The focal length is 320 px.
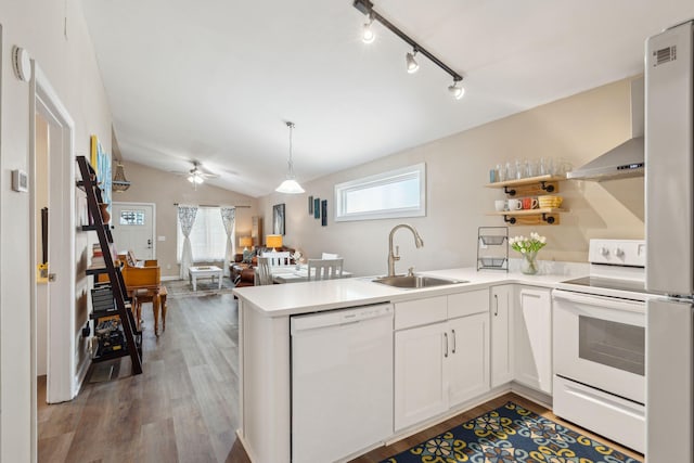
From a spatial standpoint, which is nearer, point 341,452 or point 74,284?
point 341,452

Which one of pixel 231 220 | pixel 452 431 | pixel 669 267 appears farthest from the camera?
pixel 231 220

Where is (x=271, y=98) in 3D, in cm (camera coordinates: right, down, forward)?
(-83, -147, 355)

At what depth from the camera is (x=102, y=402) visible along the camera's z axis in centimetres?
238

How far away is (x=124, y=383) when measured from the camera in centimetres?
269

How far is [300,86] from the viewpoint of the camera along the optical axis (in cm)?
320

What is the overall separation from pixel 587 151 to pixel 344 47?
205cm

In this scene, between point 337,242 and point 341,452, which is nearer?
point 341,452

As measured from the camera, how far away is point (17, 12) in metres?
1.41

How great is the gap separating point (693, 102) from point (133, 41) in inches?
159

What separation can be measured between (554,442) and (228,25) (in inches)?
144

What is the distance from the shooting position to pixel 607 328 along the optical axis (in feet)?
6.25

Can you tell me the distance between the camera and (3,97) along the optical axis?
124 centimetres

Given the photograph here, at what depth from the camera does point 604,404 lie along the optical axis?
190cm

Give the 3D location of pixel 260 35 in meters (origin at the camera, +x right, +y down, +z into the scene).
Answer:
(-0.69, -1.57, 2.59)

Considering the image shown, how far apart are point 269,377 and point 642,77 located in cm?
297

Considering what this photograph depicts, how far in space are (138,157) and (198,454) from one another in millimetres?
7861

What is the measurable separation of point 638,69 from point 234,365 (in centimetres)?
388

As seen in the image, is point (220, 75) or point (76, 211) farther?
point (220, 75)

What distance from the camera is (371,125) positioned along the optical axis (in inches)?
147

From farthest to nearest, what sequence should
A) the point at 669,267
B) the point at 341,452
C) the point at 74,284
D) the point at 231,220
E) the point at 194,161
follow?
the point at 231,220 → the point at 194,161 → the point at 74,284 → the point at 341,452 → the point at 669,267

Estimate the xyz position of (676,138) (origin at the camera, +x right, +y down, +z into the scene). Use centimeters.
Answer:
(71, -20, 69)

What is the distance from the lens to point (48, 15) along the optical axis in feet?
6.12
